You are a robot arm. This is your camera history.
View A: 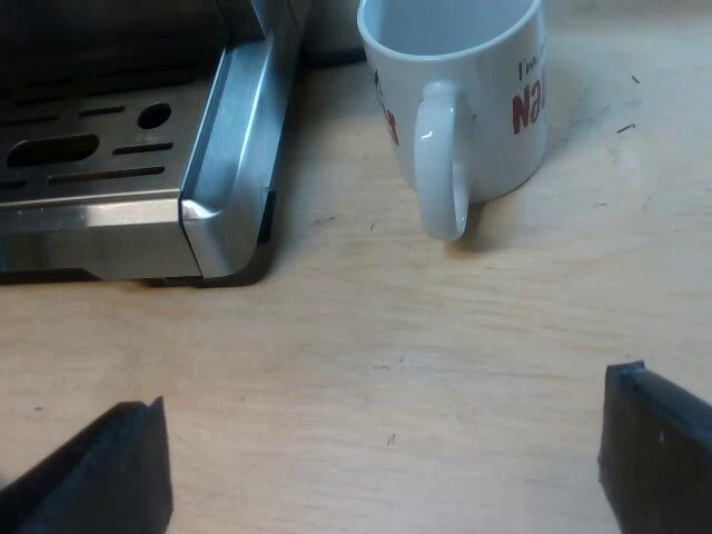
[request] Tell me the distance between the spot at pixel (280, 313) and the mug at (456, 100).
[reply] Roughly 13.5 centimetres
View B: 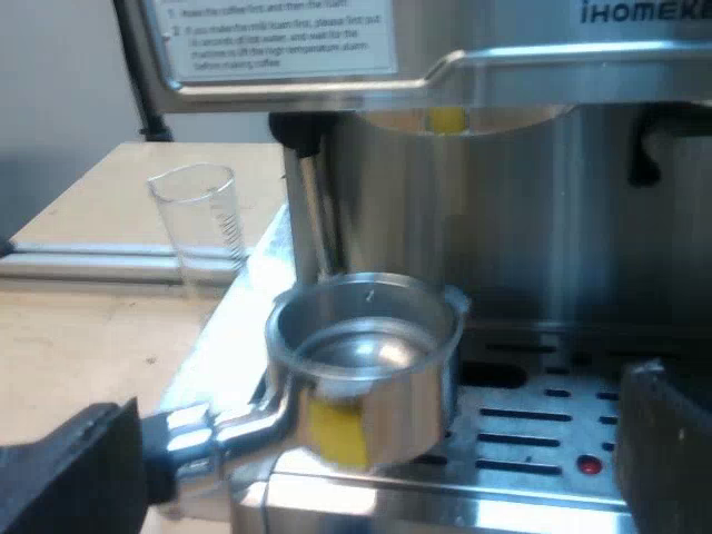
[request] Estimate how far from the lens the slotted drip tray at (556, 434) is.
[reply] Roughly 31.5 centimetres
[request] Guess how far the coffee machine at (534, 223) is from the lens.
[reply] Roughly 34.8 centimetres
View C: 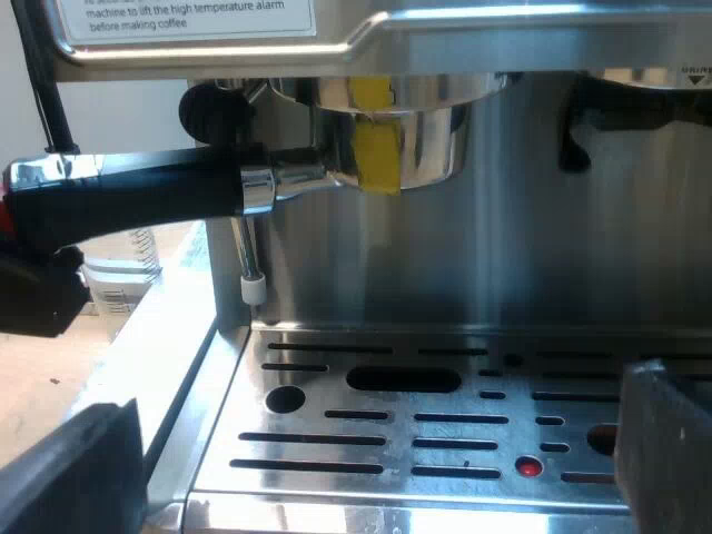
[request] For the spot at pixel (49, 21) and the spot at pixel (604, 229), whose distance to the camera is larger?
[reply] The spot at pixel (604, 229)
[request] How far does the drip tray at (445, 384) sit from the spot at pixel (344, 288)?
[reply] Roughly 7.5 centimetres
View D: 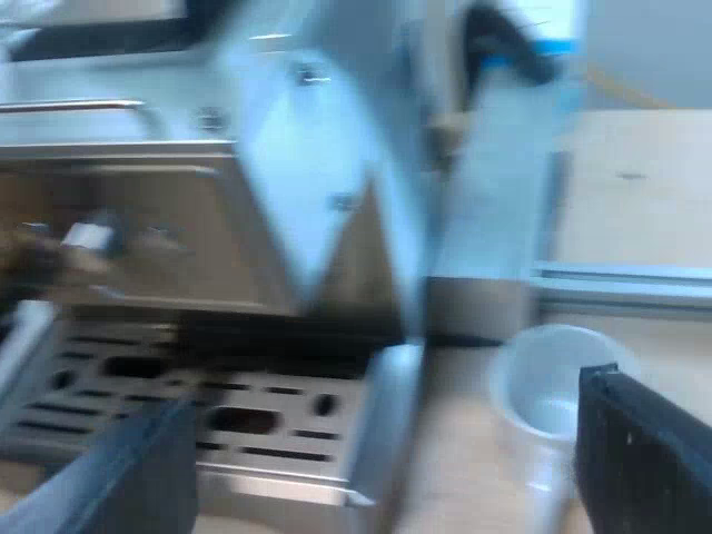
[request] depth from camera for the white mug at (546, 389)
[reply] Roughly 46.4 centimetres
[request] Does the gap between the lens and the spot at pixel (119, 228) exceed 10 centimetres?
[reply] Yes
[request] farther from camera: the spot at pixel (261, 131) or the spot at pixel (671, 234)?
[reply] The spot at pixel (671, 234)
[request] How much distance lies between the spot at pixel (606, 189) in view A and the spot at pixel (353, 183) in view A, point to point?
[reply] Roughly 13.3 centimetres
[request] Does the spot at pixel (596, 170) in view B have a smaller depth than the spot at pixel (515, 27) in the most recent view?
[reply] Yes
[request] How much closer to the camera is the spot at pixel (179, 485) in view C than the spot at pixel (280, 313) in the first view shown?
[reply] 5.1 centimetres
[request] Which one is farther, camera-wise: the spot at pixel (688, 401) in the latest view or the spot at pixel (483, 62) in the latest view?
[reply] The spot at pixel (483, 62) in the latest view
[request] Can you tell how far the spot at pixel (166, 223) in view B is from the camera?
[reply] Roughly 44.0 centimetres
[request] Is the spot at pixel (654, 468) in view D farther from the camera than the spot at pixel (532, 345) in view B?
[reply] No
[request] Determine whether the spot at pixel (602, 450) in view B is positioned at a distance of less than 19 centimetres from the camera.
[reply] No
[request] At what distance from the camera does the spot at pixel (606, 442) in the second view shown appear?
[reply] Roughly 30.9 centimetres
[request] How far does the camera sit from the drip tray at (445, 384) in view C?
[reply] Roughly 33.4 centimetres
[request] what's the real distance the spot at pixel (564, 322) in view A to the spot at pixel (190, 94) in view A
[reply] Roughly 22.5 centimetres
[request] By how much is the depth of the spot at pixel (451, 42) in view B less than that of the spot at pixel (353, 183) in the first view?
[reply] 18.8 centimetres
